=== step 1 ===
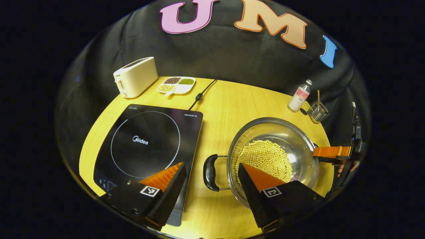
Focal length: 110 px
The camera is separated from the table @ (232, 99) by 0.403 m.
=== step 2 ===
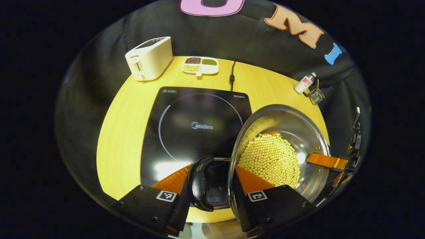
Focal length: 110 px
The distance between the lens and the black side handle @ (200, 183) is 0.093 m.
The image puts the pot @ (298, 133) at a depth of 0.180 m.
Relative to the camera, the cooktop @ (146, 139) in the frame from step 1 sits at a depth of 0.203 m.
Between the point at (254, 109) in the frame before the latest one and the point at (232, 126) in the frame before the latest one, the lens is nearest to the point at (232, 126) in the frame before the latest one.
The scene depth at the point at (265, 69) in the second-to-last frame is 0.400 m.
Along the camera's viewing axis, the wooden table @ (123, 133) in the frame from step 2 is 0.229 m out.
